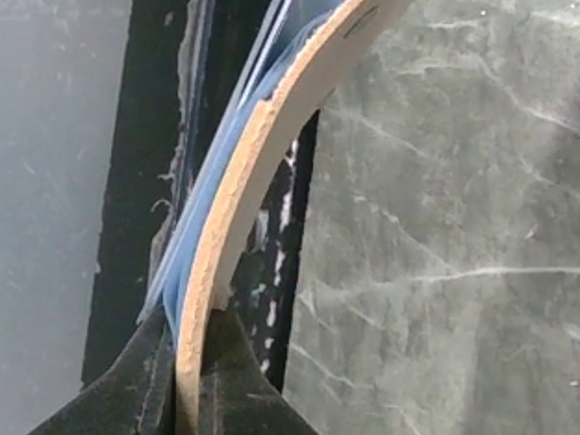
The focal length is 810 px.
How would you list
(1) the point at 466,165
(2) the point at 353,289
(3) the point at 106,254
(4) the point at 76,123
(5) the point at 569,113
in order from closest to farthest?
(5) the point at 569,113 < (1) the point at 466,165 < (2) the point at 353,289 < (3) the point at 106,254 < (4) the point at 76,123

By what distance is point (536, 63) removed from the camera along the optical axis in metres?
0.254

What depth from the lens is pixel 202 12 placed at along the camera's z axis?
1.165 feet

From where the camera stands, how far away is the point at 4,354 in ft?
1.422

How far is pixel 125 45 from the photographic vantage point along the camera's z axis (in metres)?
0.393

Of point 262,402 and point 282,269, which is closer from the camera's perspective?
point 262,402

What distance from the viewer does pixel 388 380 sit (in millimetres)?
274

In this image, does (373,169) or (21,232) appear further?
(21,232)

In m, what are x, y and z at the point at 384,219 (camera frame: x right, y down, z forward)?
(0.032, 0.001, 0.284)

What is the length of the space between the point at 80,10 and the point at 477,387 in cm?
29.4

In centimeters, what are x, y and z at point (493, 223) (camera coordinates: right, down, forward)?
(6.3, 0.2, 25.7)

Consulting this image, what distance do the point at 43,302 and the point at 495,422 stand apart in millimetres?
255

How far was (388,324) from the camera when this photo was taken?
277 mm

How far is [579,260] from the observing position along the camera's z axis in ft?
0.781

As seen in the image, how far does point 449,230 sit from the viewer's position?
0.876 feet

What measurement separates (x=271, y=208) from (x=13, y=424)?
8.12 inches

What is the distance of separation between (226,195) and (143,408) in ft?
0.115

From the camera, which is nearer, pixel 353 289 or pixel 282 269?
pixel 353 289

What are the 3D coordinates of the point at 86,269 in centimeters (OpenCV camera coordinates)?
(-10.2, 2.6, 39.2)

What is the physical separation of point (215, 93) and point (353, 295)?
11.6 cm

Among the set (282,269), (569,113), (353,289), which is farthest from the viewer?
(282,269)

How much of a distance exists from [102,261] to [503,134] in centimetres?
20.5

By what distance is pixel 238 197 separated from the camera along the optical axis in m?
0.115
